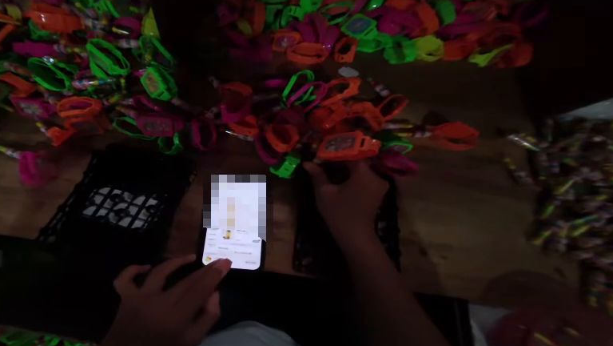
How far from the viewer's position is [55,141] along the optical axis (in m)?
0.22

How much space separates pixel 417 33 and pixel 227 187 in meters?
0.44

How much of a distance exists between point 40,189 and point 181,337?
274 mm

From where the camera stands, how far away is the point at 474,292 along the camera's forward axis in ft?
1.24

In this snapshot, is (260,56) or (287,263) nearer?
(287,263)

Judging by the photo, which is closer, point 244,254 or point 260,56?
point 244,254

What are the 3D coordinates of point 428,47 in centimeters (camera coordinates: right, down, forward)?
(17.4, -25.3, 47.7)

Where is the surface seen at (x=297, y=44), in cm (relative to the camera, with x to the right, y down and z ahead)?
(-1.5, -26.1, 40.9)

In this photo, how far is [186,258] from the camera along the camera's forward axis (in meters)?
0.23

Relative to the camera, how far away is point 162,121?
26.0 centimetres

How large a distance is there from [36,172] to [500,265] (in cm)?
58.9

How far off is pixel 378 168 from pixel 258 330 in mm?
310

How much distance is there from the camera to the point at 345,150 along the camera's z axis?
272mm

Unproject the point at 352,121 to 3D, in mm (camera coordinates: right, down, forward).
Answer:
(58, -95, 398)

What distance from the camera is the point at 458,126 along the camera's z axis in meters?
0.43

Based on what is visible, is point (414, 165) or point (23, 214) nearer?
point (23, 214)

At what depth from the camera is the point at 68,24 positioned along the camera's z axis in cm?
23.9

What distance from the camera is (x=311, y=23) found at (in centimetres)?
41.9

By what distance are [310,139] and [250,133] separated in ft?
0.26

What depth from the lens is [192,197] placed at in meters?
0.28

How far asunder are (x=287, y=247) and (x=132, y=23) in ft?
1.40
